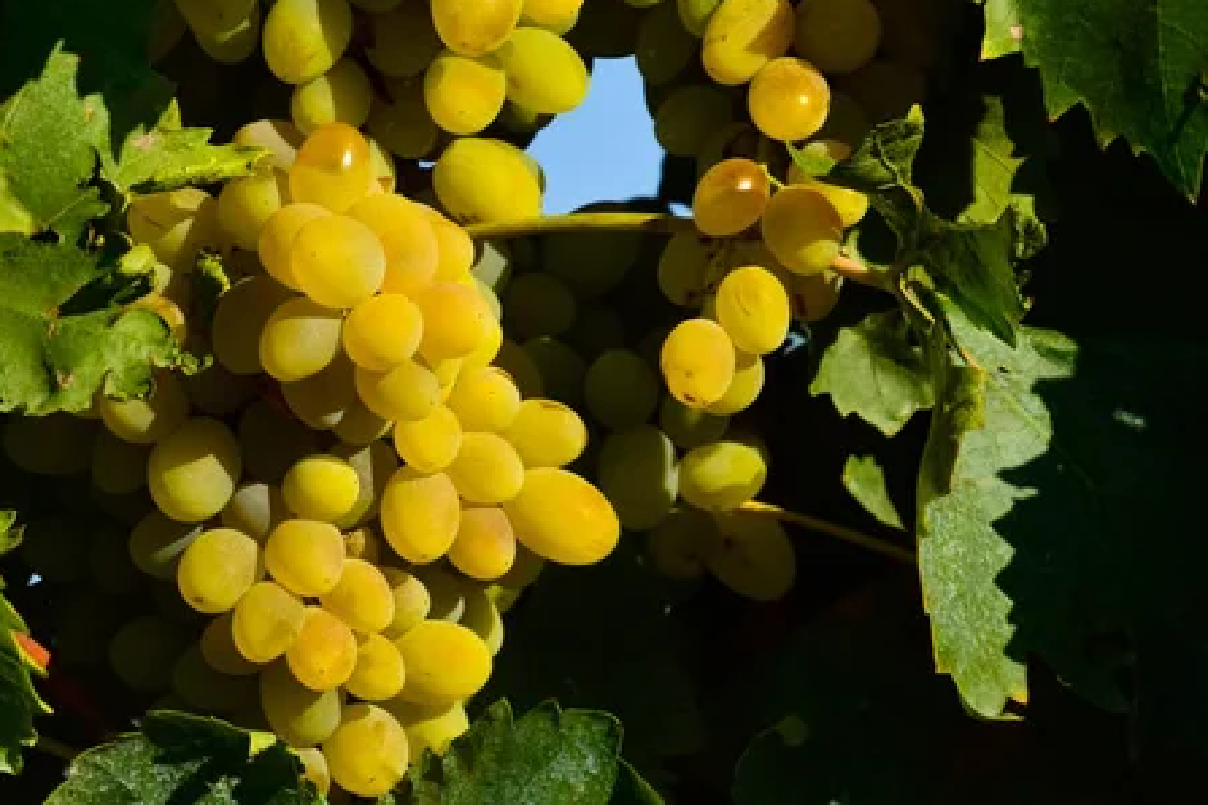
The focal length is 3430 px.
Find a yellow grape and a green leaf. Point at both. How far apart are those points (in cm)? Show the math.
Yellow grape: pixel (563, 517), depth ≈ 70.0 cm
Green leaf: pixel (879, 371), depth ≈ 72.7 cm
Gap in the image plane ≈ 7.4 cm
Depth gap = 72.7 - 70.0 = 2.7 cm
Total distance = √(gap in the image plane² + depth gap²) = √(7.4² + 2.7²) = 7.9 cm
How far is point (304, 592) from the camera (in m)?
0.689
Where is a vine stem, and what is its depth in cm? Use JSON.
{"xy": [831, 530], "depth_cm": 74.8}
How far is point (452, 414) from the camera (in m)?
0.697
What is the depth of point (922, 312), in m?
0.710
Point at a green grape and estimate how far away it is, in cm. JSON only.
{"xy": [487, 182], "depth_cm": 71.3}
